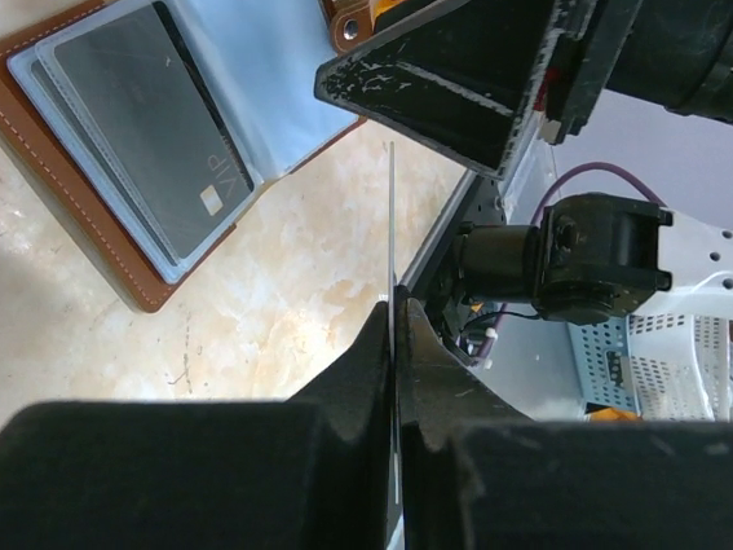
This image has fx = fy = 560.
Question: Camera distance of the dark grey credit card at [128, 65]?
Answer: About 19.7 centimeters

Question: Using depth, how far is the dark grey credit card at [128, 65] from the card holder at [148, 219]?
Answer: About 5.5 centimeters

Question: The dark grey credit card at [128, 65] length?
Answer: About 8.5 centimeters

Question: Looking at this photo, what's the depth of the card holder at [148, 219]?
Answer: About 20.5 centimeters

